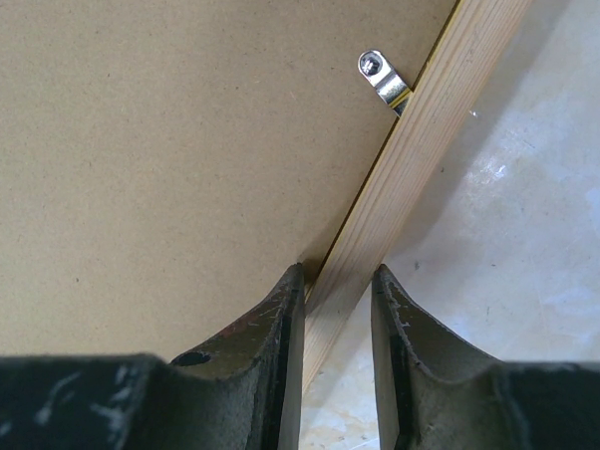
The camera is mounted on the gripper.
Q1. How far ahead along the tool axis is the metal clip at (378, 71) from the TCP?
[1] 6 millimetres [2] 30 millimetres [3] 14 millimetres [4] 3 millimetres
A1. 2

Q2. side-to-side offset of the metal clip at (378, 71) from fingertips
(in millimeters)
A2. 11 millimetres to the right

